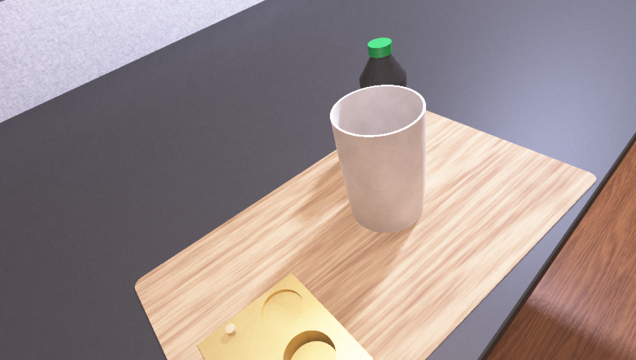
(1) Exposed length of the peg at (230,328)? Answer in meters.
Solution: 0.006
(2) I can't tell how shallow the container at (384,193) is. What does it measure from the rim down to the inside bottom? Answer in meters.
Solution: 0.138
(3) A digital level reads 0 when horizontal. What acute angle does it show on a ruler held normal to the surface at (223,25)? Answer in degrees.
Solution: 90
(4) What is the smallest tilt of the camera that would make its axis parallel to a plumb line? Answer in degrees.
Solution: 50
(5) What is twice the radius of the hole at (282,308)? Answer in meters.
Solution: 0.040
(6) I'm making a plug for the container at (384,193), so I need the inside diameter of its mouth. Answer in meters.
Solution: 0.091
